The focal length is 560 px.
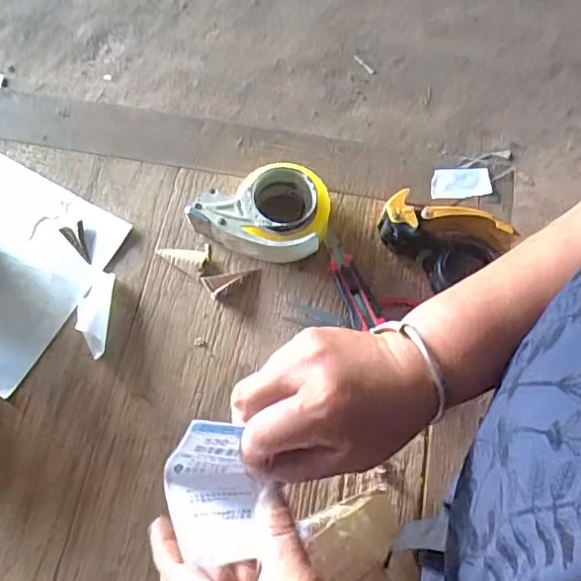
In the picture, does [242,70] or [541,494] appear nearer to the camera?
[541,494]

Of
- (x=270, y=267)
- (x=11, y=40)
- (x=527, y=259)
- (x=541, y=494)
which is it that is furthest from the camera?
(x=11, y=40)

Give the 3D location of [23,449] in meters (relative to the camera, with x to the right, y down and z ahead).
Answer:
(-0.299, 0.177, 0.624)

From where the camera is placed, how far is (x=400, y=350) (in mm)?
331

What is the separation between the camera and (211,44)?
1411 millimetres

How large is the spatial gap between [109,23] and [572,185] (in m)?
1.279

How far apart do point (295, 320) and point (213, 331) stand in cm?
10.0

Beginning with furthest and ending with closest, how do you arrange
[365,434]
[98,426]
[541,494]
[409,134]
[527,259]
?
[409,134] > [98,426] > [527,259] > [365,434] > [541,494]

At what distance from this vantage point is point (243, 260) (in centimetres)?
70.4

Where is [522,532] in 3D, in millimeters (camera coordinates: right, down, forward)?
(88, 92, 215)

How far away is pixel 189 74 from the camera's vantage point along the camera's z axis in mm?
1502

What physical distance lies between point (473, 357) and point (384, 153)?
47.4 cm

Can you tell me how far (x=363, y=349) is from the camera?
33.2 centimetres

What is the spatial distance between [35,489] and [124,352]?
0.175 m

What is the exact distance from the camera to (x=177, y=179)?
72.7 cm

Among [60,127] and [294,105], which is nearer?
[60,127]

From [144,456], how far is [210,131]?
425mm

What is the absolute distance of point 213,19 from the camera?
57.66 inches

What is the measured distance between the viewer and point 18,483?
61.4 centimetres

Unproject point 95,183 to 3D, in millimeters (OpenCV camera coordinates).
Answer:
(-254, -140, 721)

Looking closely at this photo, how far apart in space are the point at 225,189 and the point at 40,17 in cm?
105.6

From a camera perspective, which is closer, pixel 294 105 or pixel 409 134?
pixel 294 105

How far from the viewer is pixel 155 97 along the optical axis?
1.434 meters
